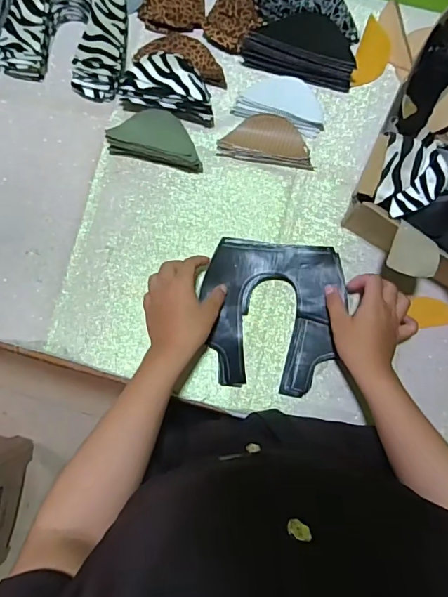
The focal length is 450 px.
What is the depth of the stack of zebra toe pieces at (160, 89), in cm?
58.0
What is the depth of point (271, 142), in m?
0.591
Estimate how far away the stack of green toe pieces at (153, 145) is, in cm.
58.0
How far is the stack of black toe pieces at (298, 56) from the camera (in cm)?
59.8
